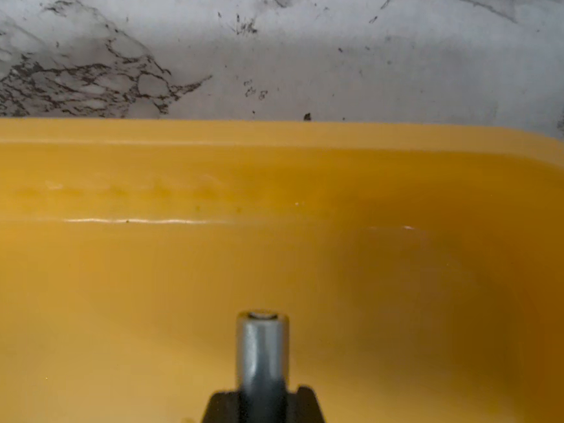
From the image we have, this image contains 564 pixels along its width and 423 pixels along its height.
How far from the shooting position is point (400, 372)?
15.1 centimetres

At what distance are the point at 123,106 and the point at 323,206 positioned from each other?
0.276 ft

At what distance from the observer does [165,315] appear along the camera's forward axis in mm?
152

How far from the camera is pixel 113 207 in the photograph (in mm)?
146

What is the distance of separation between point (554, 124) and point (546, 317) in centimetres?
6.7

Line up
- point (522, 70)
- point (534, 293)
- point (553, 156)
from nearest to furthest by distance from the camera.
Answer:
point (553, 156), point (534, 293), point (522, 70)

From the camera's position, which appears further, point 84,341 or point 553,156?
point 84,341

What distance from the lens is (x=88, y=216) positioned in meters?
0.149

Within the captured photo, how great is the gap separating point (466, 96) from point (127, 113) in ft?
0.420

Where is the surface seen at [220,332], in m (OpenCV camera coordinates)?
(-0.022, 0.038, 0.152)

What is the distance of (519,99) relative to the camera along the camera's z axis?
163 mm

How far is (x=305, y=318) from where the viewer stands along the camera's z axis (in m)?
0.151

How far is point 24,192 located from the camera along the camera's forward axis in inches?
5.50

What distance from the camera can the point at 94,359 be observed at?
0.497ft

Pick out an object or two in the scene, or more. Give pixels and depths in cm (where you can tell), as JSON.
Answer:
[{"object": "smooth yellow storage box", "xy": [124, 135]}, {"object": "shiny round socket", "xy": [260, 350], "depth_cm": 9.2}]

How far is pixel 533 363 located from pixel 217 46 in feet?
0.488

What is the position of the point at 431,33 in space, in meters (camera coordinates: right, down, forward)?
(0.057, -0.064, 0.166)

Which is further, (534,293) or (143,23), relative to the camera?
(143,23)
